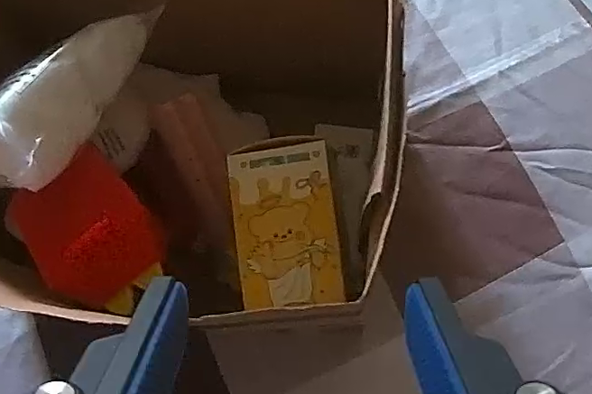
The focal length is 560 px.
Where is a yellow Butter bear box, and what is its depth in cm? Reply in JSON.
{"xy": [286, 233], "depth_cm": 23.6}
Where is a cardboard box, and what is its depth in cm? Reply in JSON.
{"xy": [286, 0], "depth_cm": 25.0}
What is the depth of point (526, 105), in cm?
33.3
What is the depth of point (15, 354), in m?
0.31
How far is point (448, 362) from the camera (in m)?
0.09
